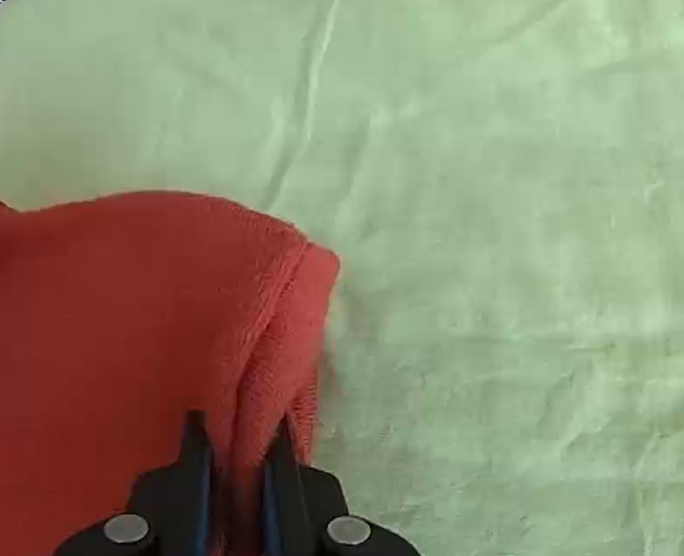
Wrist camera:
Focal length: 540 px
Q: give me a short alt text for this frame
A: Gripper holding a folded red cloth on a pale green sheet.
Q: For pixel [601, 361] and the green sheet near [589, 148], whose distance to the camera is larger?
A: green sheet near [589, 148]
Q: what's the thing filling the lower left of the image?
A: a red cloth
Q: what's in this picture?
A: A black two-fingered gripper is pinching a fold of red fabric over a wrinkled light green cloth.
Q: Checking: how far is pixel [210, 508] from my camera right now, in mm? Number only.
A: 90
